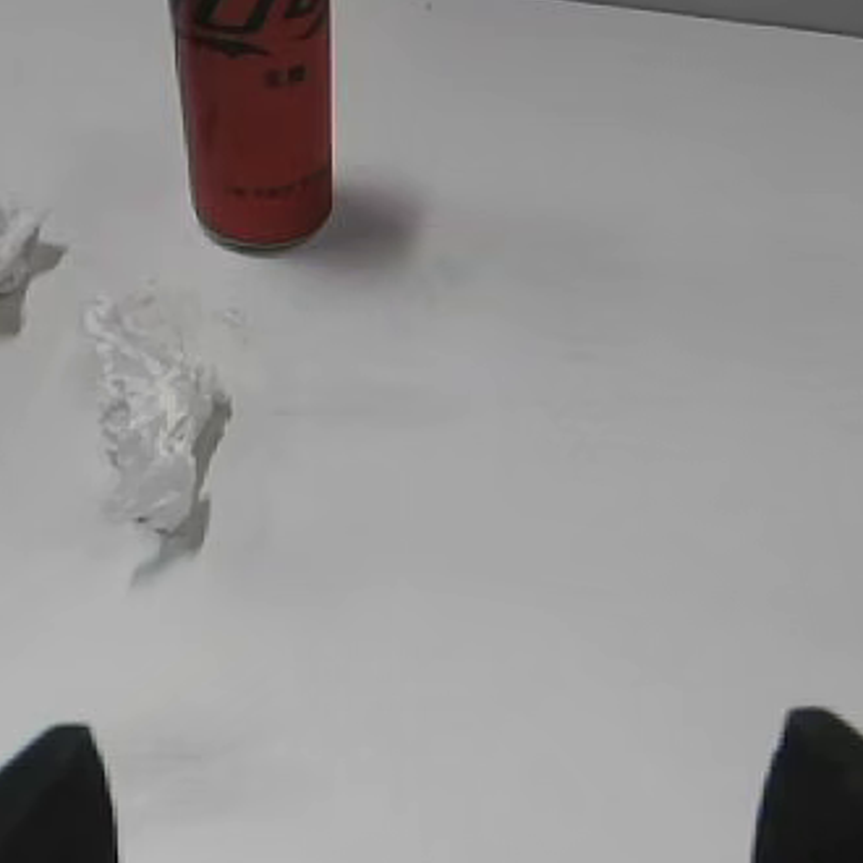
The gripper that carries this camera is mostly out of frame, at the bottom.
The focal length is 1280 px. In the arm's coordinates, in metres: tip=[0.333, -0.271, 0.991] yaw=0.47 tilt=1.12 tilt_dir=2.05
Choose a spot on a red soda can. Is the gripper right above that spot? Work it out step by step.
Red soda can: at (249, 111)
Spot straight below the gripper: below the image
Offset right in the image: about -0.062 m
Offset up in the image: about 0.340 m
Image right, in the arm's axes = (cos(yaw), sin(yaw)) = (cos(0.47), sin(0.47)) = (0.892, 0.453)
Image up, in the arm's axes = (-sin(yaw), cos(yaw)) = (-0.453, 0.892)
Move = offset right * image right + offset up * image up = -0.062 * (0.892, 0.453) + 0.340 * (-0.453, 0.892) = (-0.209, 0.275) m
Goal = tip + move = (0.333, -0.271) + (-0.209, 0.275) = (0.124, 0.004) m
Length of the move = sqrt((-0.209)^2 + 0.275^2) = 0.345 m
Lined up (within 0.02 m)? 0.345 >= 0.02, so no
